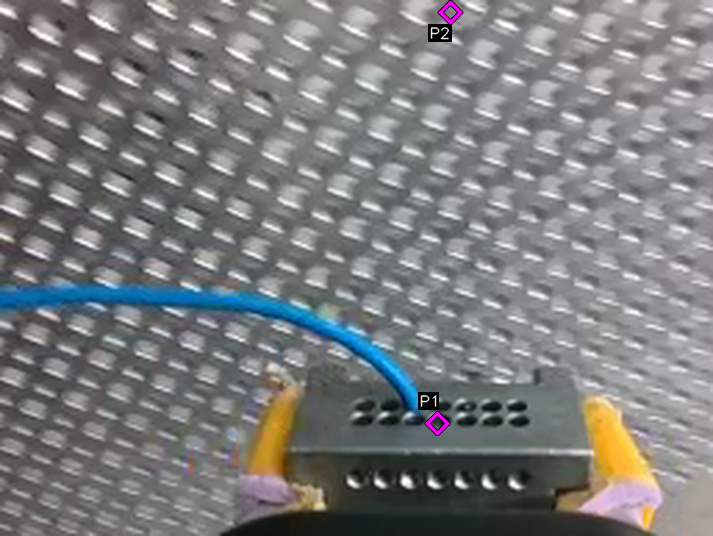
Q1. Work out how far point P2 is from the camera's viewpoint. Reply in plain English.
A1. Depth: 28.5 centimeters.

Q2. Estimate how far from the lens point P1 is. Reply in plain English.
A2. Its depth is about 11.9 centimeters.

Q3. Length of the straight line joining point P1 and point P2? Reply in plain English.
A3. About 20.0 centimeters, straight-line.

